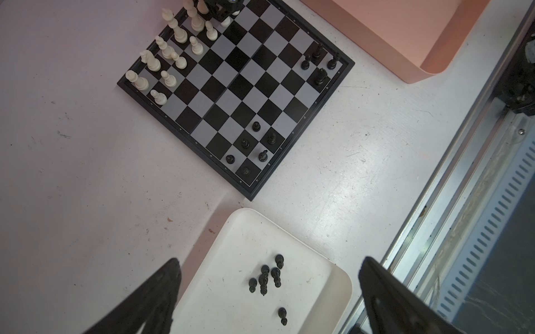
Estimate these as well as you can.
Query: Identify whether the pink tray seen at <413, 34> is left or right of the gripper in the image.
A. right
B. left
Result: A
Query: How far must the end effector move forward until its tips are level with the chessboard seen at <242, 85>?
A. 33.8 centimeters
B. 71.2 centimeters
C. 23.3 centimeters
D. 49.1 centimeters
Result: C
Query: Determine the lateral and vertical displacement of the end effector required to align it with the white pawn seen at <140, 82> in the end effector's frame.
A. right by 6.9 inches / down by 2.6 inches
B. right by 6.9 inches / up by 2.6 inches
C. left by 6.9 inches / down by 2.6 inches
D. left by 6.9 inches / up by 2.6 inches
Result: D
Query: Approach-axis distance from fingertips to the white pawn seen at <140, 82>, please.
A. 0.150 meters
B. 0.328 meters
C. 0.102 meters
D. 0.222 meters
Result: D
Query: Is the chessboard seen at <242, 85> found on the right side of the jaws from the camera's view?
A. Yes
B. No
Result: B
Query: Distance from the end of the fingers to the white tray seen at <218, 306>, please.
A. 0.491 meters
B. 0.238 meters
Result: B
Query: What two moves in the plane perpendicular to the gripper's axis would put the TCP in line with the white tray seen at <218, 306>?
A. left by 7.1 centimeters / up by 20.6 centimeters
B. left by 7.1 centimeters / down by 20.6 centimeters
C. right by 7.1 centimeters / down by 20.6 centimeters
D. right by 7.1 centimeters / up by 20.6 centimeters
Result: B
